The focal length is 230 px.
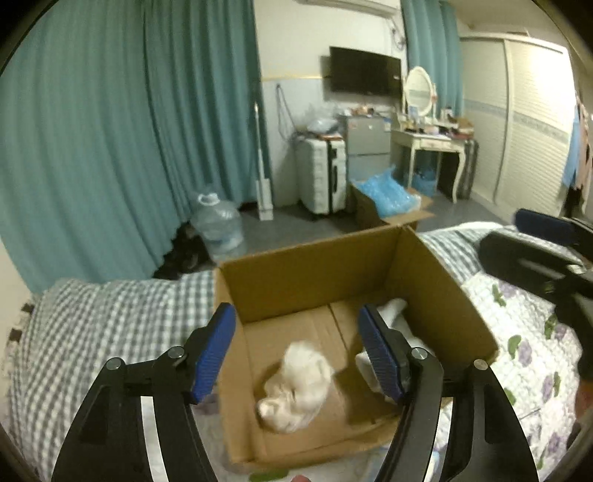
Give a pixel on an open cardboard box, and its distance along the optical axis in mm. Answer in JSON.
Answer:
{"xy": [304, 274], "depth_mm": 254}

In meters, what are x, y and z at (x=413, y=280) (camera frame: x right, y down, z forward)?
(0.136, 0.036, 0.233)

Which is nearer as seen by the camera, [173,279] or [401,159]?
[173,279]

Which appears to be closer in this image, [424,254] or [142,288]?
[424,254]

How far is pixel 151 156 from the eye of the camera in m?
1.374

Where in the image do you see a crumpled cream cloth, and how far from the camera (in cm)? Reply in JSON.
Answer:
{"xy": [297, 386], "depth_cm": 17.7}

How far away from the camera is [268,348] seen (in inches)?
9.80

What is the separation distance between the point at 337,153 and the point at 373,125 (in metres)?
0.388

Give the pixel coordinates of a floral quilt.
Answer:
(526,341)

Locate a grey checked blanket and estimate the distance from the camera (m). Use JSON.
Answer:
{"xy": [111, 319], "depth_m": 0.278}

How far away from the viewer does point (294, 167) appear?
1939mm

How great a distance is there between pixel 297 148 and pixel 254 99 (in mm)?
586

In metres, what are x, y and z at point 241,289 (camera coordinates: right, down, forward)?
(-0.059, 0.044, 0.242)

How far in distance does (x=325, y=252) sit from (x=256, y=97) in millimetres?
1875

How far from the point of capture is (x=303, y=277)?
0.839ft

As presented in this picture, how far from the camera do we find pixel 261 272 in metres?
0.236

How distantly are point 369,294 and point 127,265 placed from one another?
1191mm

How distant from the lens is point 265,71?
4.702 feet

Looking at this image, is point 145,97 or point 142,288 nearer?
point 142,288

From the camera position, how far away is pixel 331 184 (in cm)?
165.6

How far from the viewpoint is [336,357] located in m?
0.234
